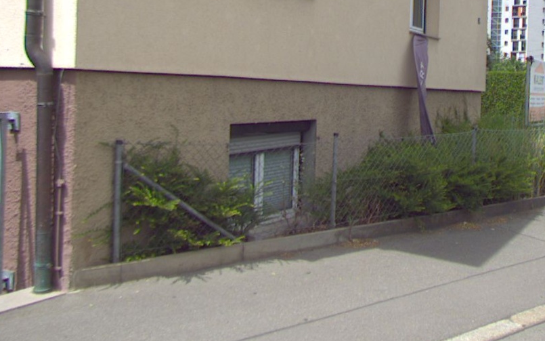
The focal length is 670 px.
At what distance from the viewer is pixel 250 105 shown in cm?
620

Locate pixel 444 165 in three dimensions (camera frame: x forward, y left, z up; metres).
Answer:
(7.04, -1.83, 0.05)

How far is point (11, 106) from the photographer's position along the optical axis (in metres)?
4.97

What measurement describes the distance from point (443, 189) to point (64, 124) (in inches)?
141

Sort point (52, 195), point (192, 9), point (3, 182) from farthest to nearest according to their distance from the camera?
point (192, 9)
point (3, 182)
point (52, 195)

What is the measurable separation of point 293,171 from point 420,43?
11.9 feet

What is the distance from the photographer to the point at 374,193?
6739mm

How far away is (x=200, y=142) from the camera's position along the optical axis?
5.66m

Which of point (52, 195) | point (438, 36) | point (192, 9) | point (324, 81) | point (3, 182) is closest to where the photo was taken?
point (52, 195)

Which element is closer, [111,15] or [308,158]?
[111,15]

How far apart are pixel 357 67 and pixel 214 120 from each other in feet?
8.66

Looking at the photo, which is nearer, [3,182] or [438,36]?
[3,182]

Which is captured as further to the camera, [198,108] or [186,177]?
[198,108]

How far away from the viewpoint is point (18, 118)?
4.90 meters

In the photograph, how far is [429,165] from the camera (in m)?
7.03

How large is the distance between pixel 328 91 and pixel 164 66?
8.54 feet

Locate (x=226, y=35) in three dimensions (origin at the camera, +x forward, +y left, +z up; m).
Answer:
(5.76, 0.39, 1.11)

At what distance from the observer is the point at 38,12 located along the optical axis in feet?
14.7

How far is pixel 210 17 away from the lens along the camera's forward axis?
18.2 ft

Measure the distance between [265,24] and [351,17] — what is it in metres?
1.72

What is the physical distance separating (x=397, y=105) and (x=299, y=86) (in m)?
2.56

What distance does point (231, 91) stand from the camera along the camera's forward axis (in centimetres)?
591

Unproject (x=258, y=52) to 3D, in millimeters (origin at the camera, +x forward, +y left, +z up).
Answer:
(6167, 121, 1042)
